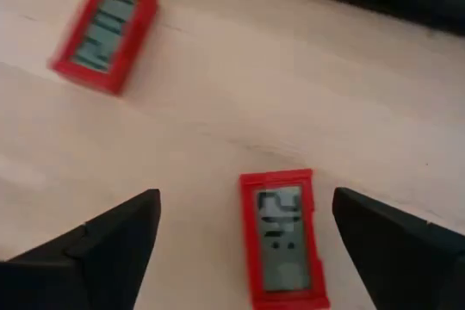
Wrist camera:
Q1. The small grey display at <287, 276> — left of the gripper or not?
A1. no

